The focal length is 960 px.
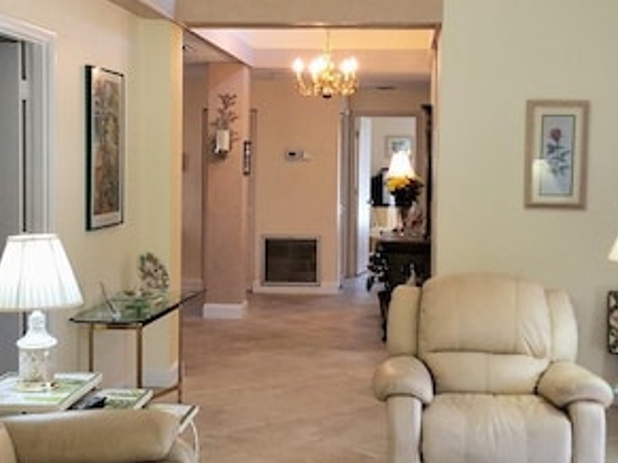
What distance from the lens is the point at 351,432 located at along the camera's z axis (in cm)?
540

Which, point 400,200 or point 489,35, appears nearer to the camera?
point 489,35

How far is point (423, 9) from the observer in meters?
6.13

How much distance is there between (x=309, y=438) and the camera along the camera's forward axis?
5254 mm

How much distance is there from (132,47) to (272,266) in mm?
5398

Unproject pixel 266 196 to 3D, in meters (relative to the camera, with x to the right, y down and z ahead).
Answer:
(-0.49, -0.41, 11.11)

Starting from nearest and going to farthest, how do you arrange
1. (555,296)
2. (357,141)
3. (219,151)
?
(555,296) < (219,151) < (357,141)

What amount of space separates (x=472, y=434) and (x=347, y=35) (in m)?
6.32

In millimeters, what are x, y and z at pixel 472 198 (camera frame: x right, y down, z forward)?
(1047, -211, 6128)

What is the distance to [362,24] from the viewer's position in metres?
6.24

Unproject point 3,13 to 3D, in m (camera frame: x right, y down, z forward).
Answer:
(-1.32, -0.94, 4.15)

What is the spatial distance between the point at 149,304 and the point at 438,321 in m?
1.67

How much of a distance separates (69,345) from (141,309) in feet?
1.35

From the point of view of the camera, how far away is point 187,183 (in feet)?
36.4

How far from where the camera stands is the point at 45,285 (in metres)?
3.64

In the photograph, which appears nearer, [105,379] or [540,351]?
[540,351]

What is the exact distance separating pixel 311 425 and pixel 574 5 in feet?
9.98

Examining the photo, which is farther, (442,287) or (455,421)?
(442,287)

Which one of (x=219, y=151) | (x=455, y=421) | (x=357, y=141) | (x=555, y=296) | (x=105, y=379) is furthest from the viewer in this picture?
(x=357, y=141)

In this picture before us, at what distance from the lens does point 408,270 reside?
27.5ft

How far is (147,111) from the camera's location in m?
6.24

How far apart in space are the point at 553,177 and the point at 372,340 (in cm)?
271

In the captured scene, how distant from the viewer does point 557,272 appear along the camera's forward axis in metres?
6.07
